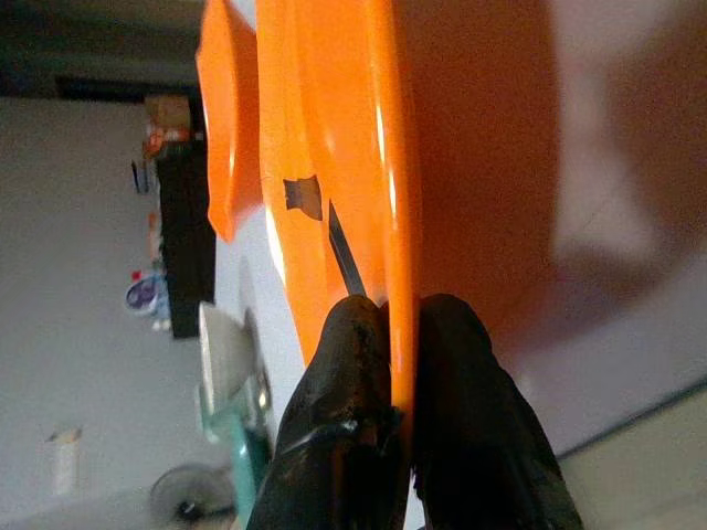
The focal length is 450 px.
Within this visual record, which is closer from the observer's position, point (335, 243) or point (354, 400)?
point (354, 400)

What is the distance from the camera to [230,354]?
583 mm

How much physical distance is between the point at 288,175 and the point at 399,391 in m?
0.15

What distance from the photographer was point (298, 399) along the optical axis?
0.215ft

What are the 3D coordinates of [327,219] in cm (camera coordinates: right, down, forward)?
(-0.9, -1.4, 15.2)

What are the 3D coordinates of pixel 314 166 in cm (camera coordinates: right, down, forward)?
(-1.4, -3.5, 16.3)

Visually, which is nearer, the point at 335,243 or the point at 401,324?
the point at 401,324

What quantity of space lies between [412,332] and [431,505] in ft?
0.08

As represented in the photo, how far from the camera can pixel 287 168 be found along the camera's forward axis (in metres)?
0.20

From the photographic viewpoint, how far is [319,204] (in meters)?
0.16

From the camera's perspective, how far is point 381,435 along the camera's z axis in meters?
0.06

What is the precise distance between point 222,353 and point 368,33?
56.1 centimetres

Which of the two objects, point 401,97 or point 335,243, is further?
point 335,243

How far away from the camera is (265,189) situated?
0.24m

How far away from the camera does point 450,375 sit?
0.215ft

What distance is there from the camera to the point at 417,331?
2.72 inches

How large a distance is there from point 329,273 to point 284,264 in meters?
0.07

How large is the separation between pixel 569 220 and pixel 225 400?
1.829 feet

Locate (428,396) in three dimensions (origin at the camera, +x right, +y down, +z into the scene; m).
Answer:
(0.011, 0.020, 0.066)

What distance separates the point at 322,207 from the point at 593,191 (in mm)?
87

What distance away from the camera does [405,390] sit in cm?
6.5
